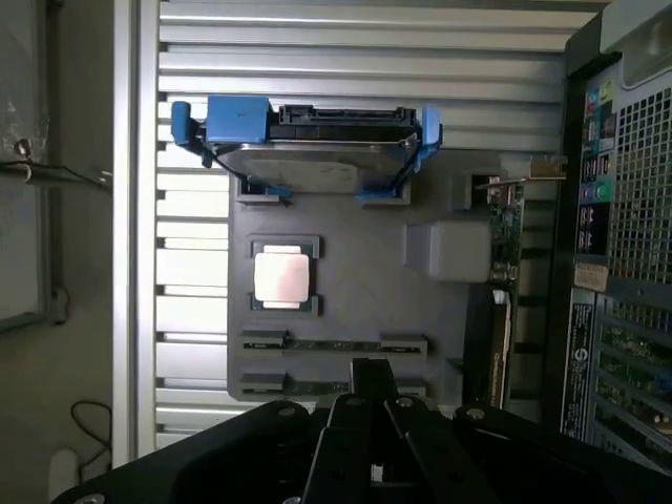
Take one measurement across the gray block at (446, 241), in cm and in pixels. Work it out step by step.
Physical span ≈ 2.9 cm
Endpoints: (446, 218), (446, 280)
Span in pixels = 280 − 218 = 62 px
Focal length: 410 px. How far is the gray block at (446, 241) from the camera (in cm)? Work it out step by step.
Depth = focal length × physical span / span in pixels = 410 × 2.9 / 62 = 19.2 cm
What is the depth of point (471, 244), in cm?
19.2
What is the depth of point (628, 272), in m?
0.258
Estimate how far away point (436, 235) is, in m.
0.194
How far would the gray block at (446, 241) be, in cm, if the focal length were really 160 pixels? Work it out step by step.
Depth = focal length × physical span / span in pixels = 160 × 2.9 / 62 = 7.5 cm
